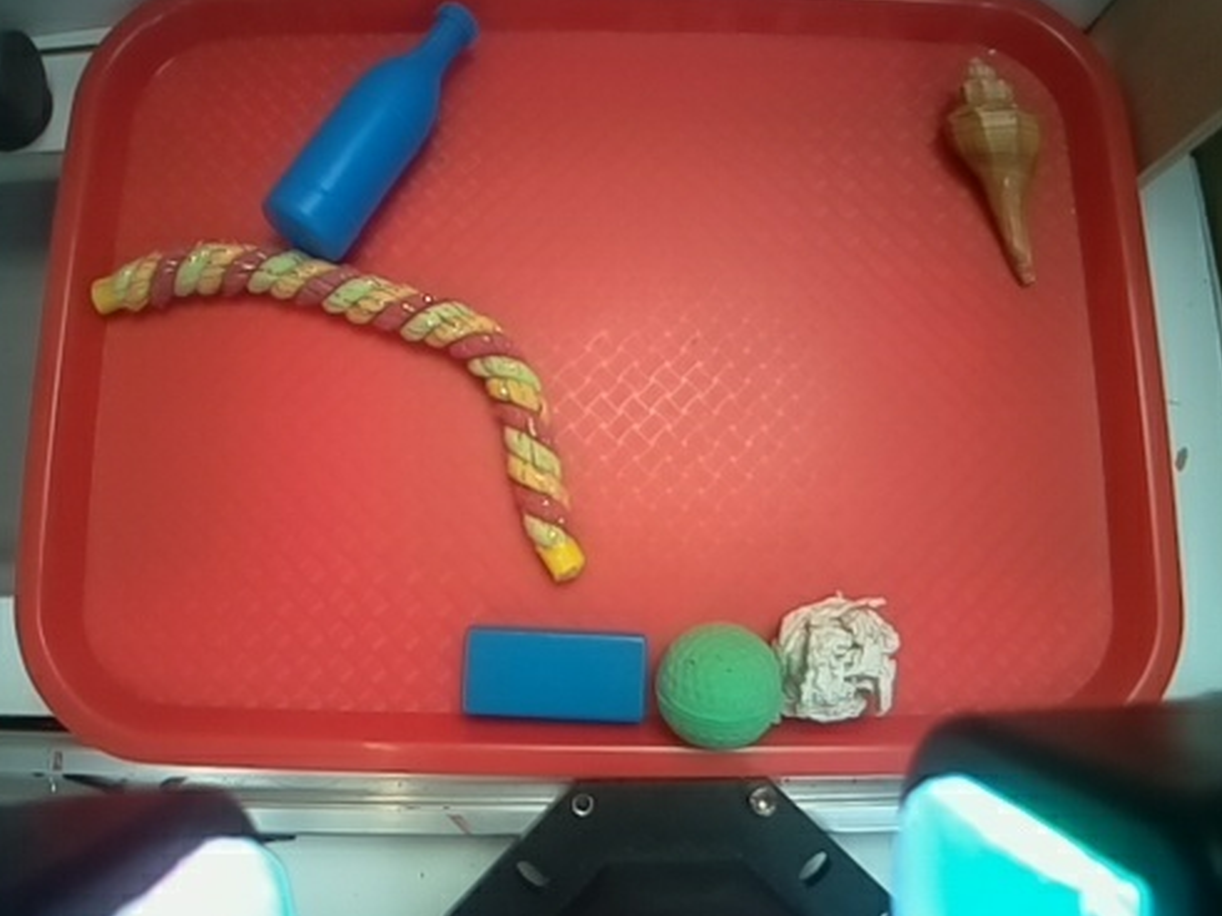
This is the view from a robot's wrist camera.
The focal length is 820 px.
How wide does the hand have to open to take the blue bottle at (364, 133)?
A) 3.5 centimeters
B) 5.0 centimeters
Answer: A
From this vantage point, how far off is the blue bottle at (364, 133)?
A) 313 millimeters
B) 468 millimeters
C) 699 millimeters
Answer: A
